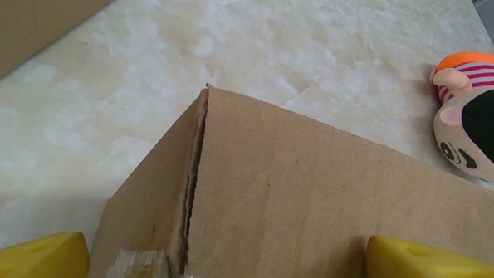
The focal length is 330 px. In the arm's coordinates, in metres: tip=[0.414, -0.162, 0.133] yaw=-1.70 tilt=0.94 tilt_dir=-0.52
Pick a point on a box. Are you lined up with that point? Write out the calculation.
Box: pixel (262, 199)
Spot straight below the gripper: (225, 250)
Gap right in the image: about 0.002 m
Gap up in the image: about 0.012 m
Image right, in the arm's axes = (cos(yaw), sin(yaw)) = (cos(-1.70), sin(-1.70)) = (-0.129, -0.992)
Image up, in the arm's axes = (-sin(yaw), cos(yaw)) = (0.992, -0.129)
Move = gap right * image right + gap up * image up = 0.002 * (-0.129, -0.992) + 0.012 * (0.992, -0.129) = (0.012, -0.004) m
New position = tip + move = (0.414, -0.162) + (0.012, -0.004) = (0.426, -0.166) m
Distance to move = sqrt(0.012^2 + (-0.004)^2) = 0.013 m
Lined up (within 0.02 m)? 0.013 < 0.02, so yes
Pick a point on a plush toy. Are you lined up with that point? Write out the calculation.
Plush toy: pixel (463, 76)
Spot straight below the gripper: (225, 250)
Gap right in the image: about 0.354 m
Gap up in the image: about 0.202 m
Image right, in the arm's axes = (cos(yaw), sin(yaw)) = (cos(-1.70), sin(-1.70)) = (-0.129, -0.992)
Image up, in the arm's axes = (-sin(yaw), cos(yaw)) = (0.992, -0.129)
Move = gap right * image right + gap up * image up = 0.354 * (-0.129, -0.992) + 0.202 * (0.992, -0.129) = (0.155, -0.377) m
New position = tip + move = (0.414, -0.162) + (0.155, -0.377) = (0.569, -0.539) m
Distance to move = sqrt(0.155^2 + (-0.377)^2) = 0.408 m
Lined up (within 0.02 m)? 0.408 >= 0.02, so no
